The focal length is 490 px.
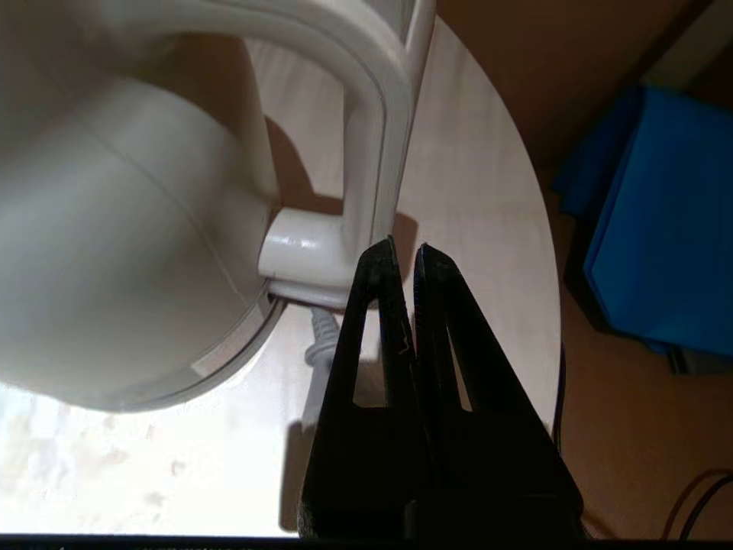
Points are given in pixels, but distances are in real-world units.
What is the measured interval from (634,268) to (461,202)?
320 millimetres

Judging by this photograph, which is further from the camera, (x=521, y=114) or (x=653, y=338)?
(x=521, y=114)

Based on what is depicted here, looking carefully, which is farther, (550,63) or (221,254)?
(550,63)

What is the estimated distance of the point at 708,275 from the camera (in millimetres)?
501

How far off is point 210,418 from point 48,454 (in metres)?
0.07

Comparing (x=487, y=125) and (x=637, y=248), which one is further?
(x=637, y=248)

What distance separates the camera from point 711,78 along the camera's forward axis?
52.4cm

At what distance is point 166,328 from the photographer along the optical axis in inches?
6.31

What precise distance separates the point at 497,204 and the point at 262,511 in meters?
0.19

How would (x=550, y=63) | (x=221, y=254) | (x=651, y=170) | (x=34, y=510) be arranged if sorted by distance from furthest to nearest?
(x=550, y=63) > (x=651, y=170) > (x=34, y=510) > (x=221, y=254)

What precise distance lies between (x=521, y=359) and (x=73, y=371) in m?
0.19

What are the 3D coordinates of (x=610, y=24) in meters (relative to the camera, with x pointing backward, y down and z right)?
(-0.503, -0.259, 0.251)

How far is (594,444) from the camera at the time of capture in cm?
51.3

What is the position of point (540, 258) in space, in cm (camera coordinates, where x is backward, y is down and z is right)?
(-25.7, -0.9, 9.0)

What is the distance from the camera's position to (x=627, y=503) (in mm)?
492

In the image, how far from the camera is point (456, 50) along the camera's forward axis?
30.2cm

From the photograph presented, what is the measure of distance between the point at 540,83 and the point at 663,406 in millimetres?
394

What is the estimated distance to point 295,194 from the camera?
10.56 inches

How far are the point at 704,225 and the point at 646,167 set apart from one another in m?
0.09

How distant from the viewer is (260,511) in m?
0.21

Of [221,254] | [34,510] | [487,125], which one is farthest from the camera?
[487,125]

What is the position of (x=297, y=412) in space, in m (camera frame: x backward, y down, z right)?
(-0.227, 0.063, -0.032)

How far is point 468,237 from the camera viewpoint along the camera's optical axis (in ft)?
0.85
